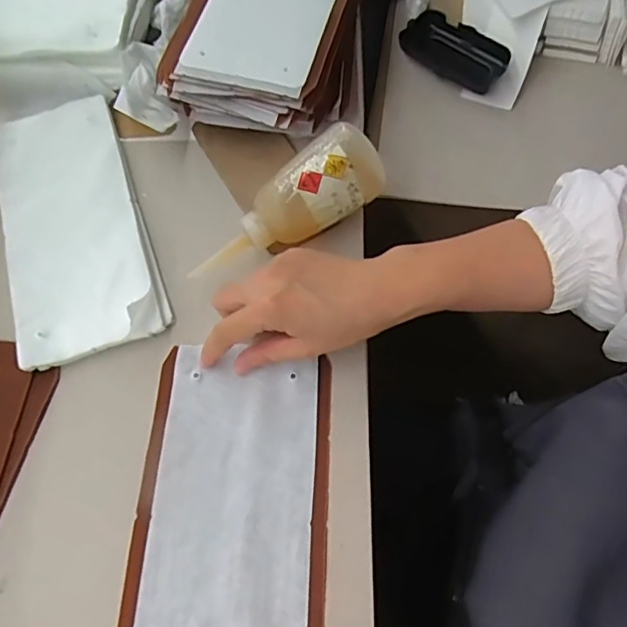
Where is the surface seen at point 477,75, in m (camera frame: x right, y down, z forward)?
(0.160, -0.231, 0.541)

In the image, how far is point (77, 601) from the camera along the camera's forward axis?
14.48 inches

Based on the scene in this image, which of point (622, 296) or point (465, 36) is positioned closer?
point (622, 296)

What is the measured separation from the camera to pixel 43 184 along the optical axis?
1.582 feet

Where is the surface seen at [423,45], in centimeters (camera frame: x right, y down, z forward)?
(11.1, -27.0, 56.3)

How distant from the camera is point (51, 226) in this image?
46.8 cm

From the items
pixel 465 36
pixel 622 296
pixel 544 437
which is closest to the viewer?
pixel 544 437

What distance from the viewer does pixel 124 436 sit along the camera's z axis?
1.381 ft

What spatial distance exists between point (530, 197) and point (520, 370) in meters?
0.206

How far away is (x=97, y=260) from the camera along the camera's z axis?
1.493 ft

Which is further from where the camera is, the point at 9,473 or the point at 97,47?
the point at 97,47

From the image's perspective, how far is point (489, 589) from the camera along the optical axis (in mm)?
329

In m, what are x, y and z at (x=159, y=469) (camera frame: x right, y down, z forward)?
(-0.109, 0.110, 0.387)

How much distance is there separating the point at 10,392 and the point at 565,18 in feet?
1.964

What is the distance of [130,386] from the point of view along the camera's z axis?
1.419 ft

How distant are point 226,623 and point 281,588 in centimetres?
4.0

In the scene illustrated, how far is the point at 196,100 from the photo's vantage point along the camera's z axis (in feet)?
1.569

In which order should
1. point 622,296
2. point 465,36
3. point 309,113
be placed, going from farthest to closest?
point 465,36 > point 309,113 > point 622,296

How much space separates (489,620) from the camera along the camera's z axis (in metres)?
0.326

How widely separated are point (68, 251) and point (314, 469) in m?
0.271

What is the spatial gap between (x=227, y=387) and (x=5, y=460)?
6.62 inches

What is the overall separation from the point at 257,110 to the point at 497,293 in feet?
0.827

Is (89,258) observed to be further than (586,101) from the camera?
No
